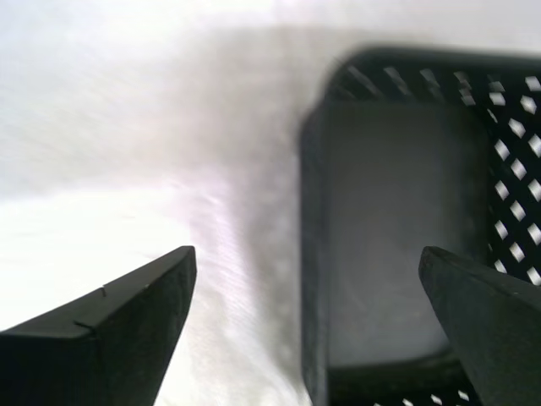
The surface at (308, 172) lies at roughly 181 millimetres from the camera.
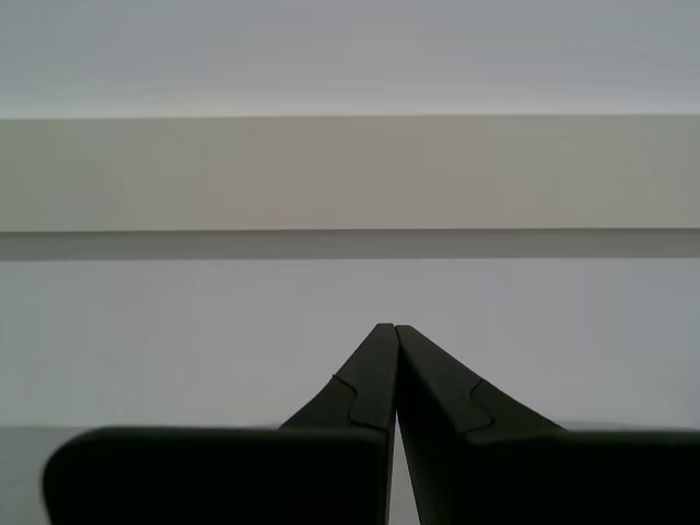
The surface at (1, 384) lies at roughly 539 millimetres from the camera.
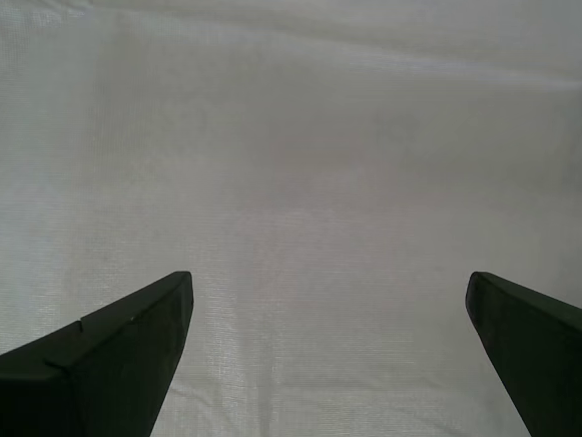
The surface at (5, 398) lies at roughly 46 millimetres from the camera.
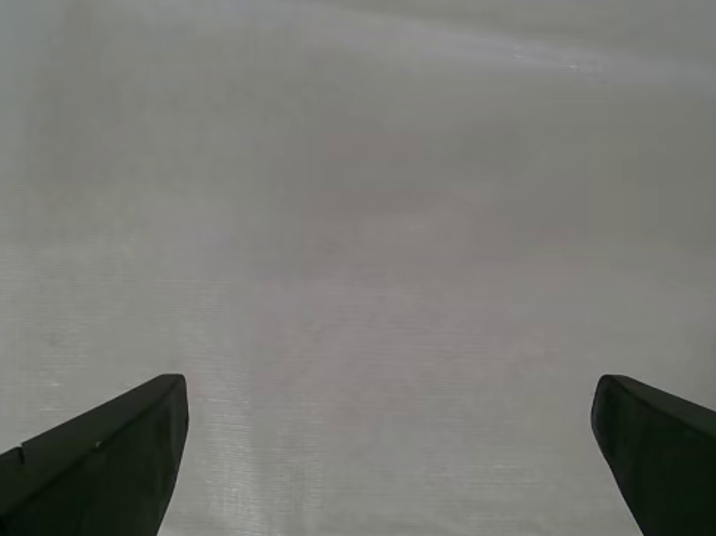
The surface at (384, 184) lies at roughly 219 millimetres from the camera.
